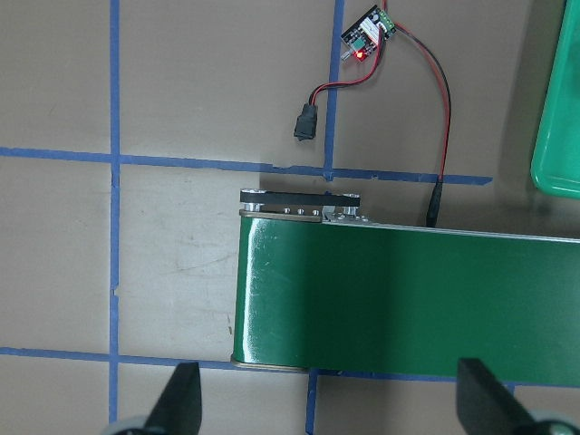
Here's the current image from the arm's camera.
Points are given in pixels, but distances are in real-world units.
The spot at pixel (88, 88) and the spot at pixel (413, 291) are 40.6 centimetres apart.
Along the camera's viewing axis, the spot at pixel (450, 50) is 45.1 centimetres out.
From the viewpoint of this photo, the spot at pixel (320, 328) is 41.7 centimetres away.
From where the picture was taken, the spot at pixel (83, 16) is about 44.8 centimetres away.
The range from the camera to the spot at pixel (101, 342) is 50.0 centimetres.
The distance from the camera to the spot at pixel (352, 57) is 45.1 centimetres.
